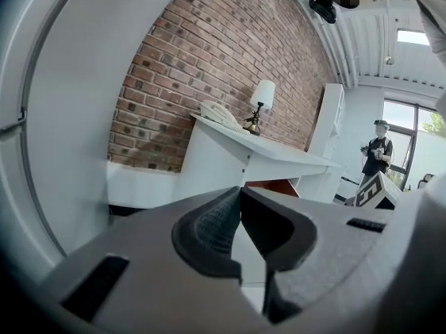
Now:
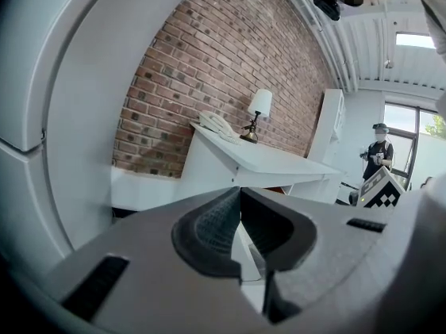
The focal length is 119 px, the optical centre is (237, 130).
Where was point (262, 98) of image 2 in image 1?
[264, 89]
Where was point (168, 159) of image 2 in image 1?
[167, 153]
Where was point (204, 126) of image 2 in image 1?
[205, 117]
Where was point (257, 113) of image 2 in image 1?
[260, 104]
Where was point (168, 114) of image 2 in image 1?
[167, 105]
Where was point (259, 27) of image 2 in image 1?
[262, 17]
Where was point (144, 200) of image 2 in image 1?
[142, 196]
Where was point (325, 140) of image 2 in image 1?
[325, 135]
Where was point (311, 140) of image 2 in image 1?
[311, 135]
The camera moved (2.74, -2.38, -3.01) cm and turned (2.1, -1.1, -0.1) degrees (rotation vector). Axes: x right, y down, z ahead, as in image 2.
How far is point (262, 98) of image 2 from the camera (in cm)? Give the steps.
Same point in image 1: (264, 89)
Lens distortion: small
Corrected for the turn = (264, 89) rotated by (-2.1, 1.1, 0.1) degrees = (266, 94)
Disparity in x = 266 - 262 = 4 px, too small to triangulate
Depth by eye ≈ 78.1 cm
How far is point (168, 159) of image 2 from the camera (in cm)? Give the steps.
Same point in image 1: (167, 153)
Lens distortion: too large to triangulate
Depth by eye ≈ 66.2 cm
